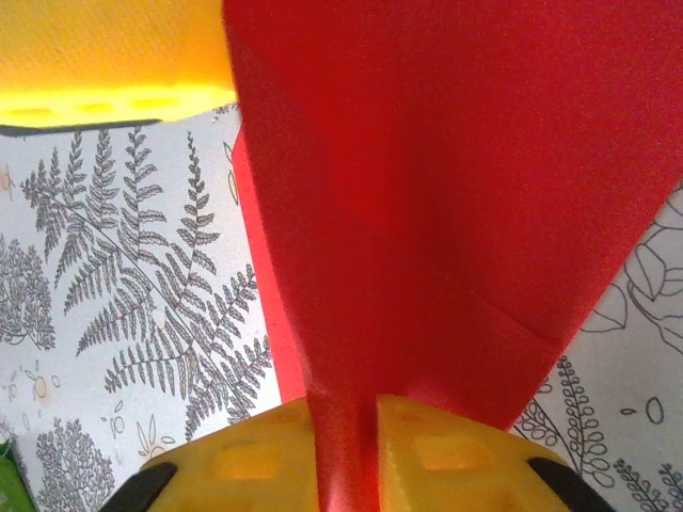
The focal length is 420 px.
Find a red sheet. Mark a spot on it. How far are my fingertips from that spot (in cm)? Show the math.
Where the fingertips would meet: at (349, 414), depth ~ 9.3 cm
Red sheet: at (465, 160), depth ~ 8.4 cm
Forward = object depth - fingertip depth = 8.4 - 9.3 = -0.9 cm
Right of the fingertips ~ 2.3 cm
Down from the fingertips ~ -5.5 cm
Straight-line distance = sqrt(forward**2 + right**2 + down**2) = sqrt((-0.9)**2 + 2.3**2 + (-5.5)**2) = 6.0 cm
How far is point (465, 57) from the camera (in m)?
0.083
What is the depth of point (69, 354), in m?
0.167
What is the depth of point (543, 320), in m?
0.079
